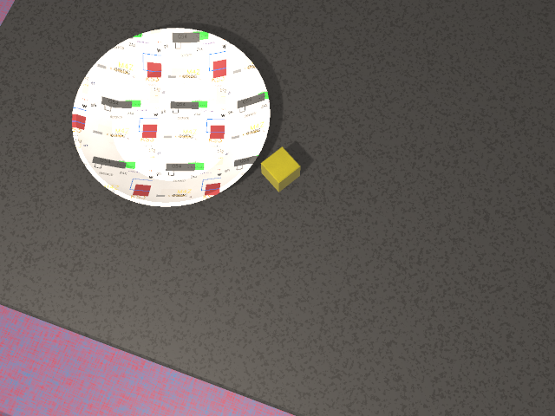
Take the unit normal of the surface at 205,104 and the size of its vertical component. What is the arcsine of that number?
90 degrees
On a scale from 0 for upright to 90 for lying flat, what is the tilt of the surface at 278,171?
90 degrees
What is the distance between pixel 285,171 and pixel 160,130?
0.15 m
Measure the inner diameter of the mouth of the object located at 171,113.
0.21 m
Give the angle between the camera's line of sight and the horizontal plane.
71 degrees
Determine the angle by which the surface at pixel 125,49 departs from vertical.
54 degrees
